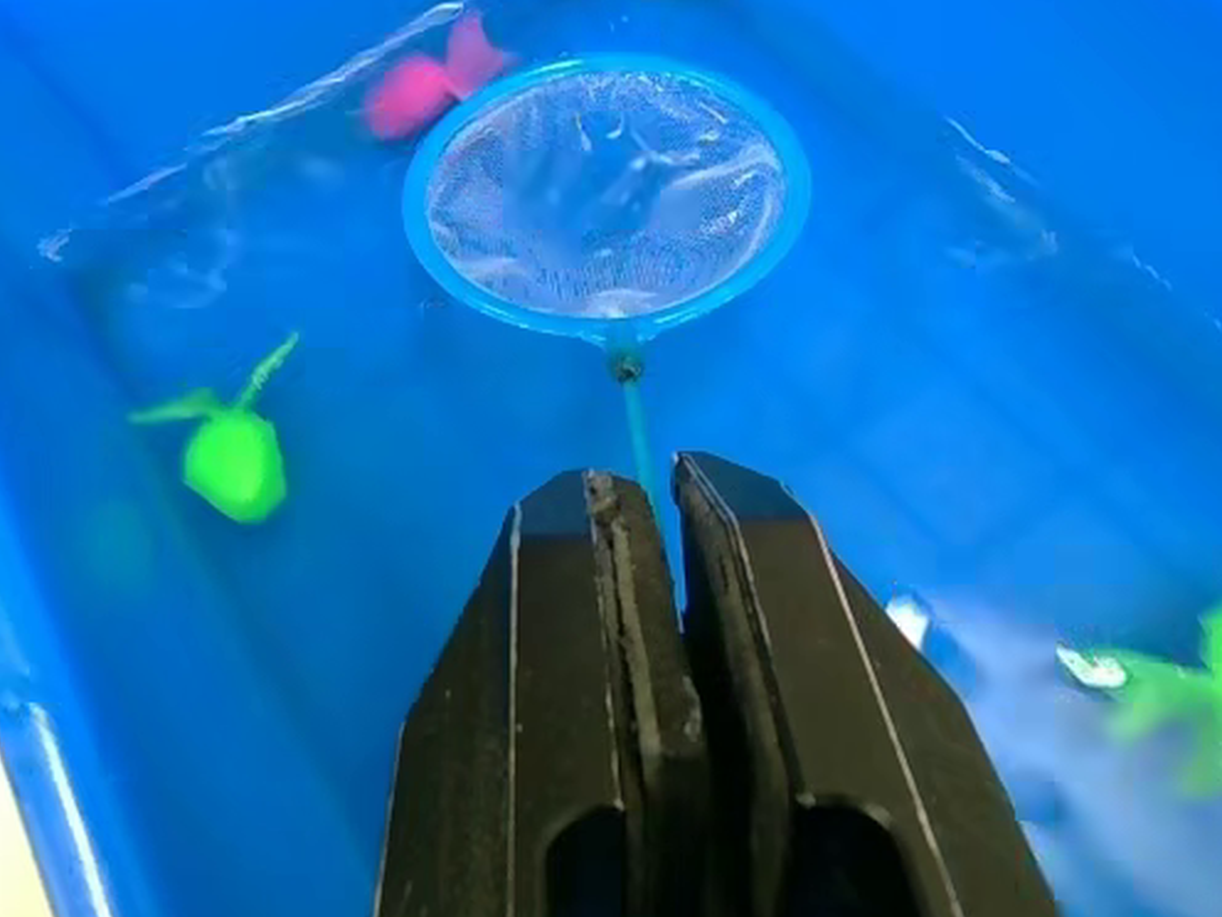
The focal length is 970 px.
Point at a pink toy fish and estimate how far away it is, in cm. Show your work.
Position in the image: (420, 87)
Edges: (370, 124), (486, 41)
Apparent span = √((486 - 370)² + (124 - 41)²) = 143 px
Physical span ≈ 3.3 cm
Depth = focal length · physical span / apparent span = 970 · 3.3 / 143 = 22.4 cm
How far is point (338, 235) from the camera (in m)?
0.21
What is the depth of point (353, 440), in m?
0.18
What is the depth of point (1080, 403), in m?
0.17
